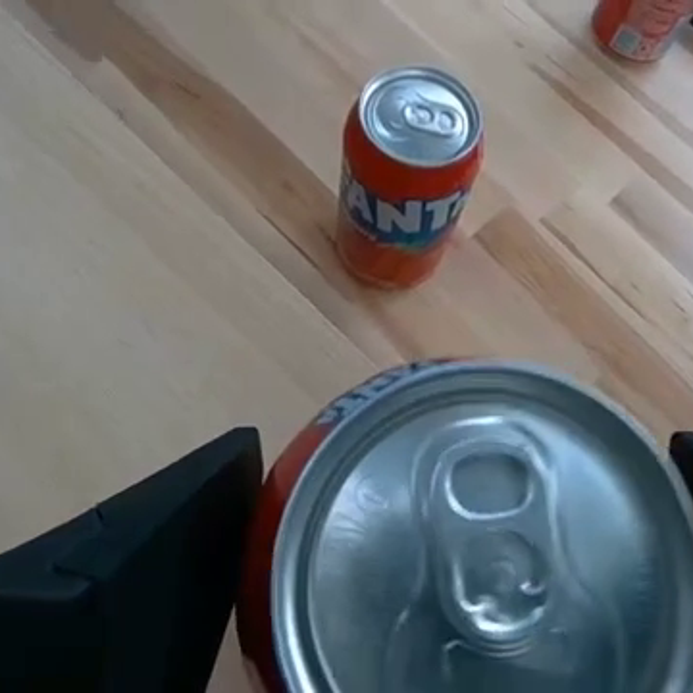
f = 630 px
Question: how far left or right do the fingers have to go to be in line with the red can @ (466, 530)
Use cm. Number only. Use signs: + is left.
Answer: +0.5

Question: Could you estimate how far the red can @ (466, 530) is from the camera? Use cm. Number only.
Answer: 7.8

